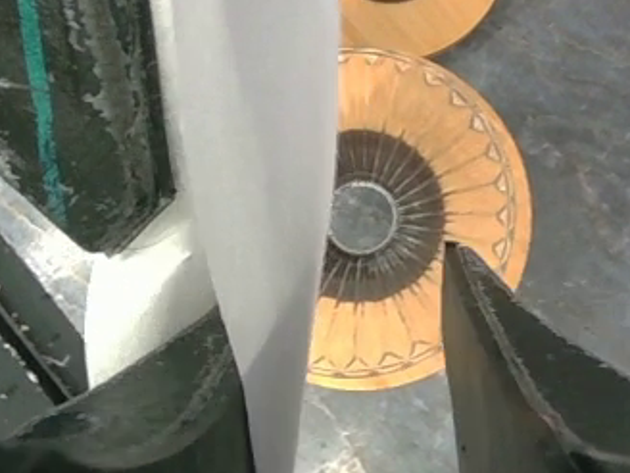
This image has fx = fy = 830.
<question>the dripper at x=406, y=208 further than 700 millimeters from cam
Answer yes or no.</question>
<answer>no</answer>
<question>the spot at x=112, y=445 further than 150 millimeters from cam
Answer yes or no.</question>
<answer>no</answer>
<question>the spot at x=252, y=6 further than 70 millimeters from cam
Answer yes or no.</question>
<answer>yes</answer>
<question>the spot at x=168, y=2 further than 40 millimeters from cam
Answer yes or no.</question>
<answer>yes</answer>
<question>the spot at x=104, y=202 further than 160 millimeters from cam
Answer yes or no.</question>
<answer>no</answer>
